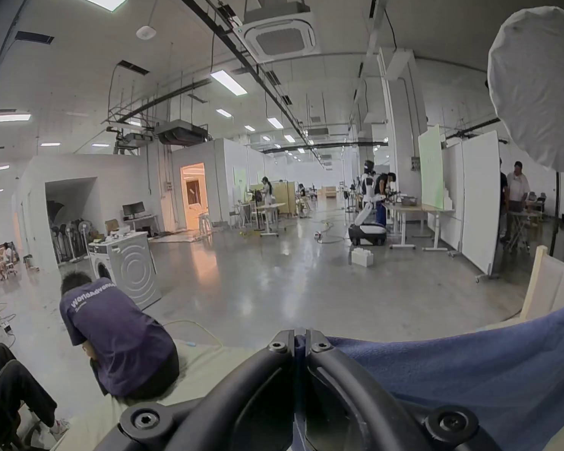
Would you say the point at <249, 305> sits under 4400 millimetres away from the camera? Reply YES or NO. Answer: YES
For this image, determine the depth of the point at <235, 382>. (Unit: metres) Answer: 0.061 metres
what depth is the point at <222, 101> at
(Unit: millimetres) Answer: 6108 millimetres
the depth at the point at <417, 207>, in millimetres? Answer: 3217 millimetres
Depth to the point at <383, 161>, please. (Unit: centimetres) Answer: 619.4 centimetres
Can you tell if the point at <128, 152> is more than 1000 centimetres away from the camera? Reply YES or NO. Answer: NO
